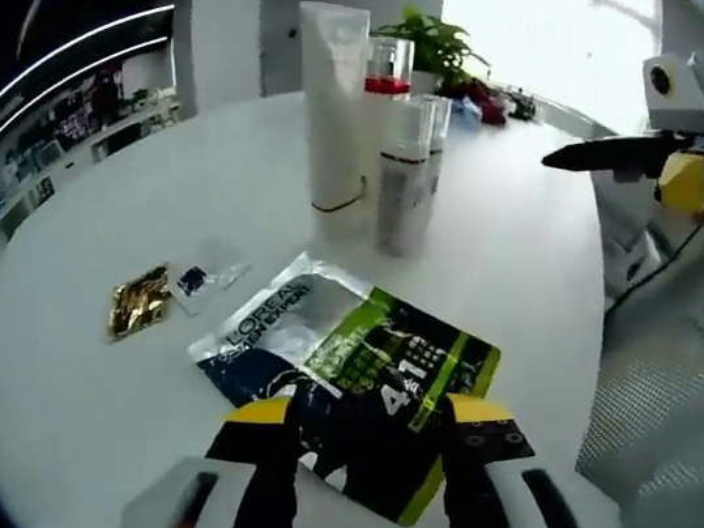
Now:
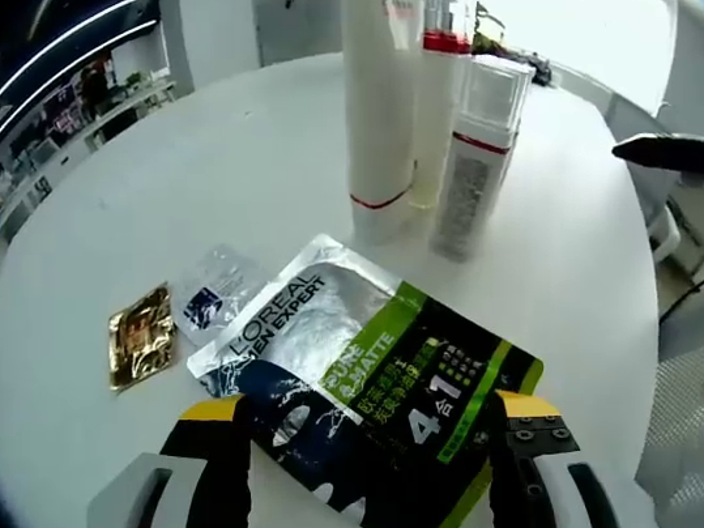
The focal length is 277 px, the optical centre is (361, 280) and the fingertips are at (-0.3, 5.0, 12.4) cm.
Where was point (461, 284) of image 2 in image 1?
[412, 278]
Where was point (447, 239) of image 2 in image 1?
[385, 237]
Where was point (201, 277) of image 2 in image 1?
[193, 258]
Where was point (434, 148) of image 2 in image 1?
[377, 166]
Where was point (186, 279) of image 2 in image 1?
[182, 260]
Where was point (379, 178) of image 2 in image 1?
[331, 189]
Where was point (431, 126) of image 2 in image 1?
[374, 149]
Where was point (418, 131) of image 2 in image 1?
[363, 153]
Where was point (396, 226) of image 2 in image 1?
[352, 229]
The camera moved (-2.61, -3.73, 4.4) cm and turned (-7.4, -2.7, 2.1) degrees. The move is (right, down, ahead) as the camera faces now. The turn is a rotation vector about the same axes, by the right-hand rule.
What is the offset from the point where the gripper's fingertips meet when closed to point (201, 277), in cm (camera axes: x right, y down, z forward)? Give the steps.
Match in image 1: (193, 258)
Lens distortion: significant, but it mostly cancels in the depth
Corrected for the turn = (193, 258) rotated by (7.4, 2.7, -2.1) degrees = (206, 228)
Disparity in y = 228 - 277 = -49 px
Pixels from centre = 228 - 280 = -52 px
Depth = (focal length * move down - pixels from centre * move ahead) / disparity = (277 * (-3.73) - (-52) * 4.4) / (-49) = (-1033.21 - (-228.8)) / (-49) = -804.41 / (-49) = 16.4 cm
Right of the camera: about -10.8 cm
Down from the camera: about -0.2 cm
From the fingertips = (right, down, depth) - fingertips = (-10.8, -0.2, 16.4) - (-0.3, 5.0, 12.4) = (-10.5, -5.2, 4.0) cm
Is that point where the fingertips would close? no
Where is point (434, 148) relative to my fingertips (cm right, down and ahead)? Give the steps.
Match in image 1: (377, 166)
Lens distortion: too large to triangulate
Depth by eye: about 16.2 cm
Right of the camera: about 4.8 cm
Down from the camera: about -8.7 cm
From the fingertips = (right, down, depth) - fingertips = (4.8, -8.7, 16.2) - (-0.3, 5.0, 12.4) = (5.1, -13.7, 3.8) cm
Is that point where the fingertips would close? no
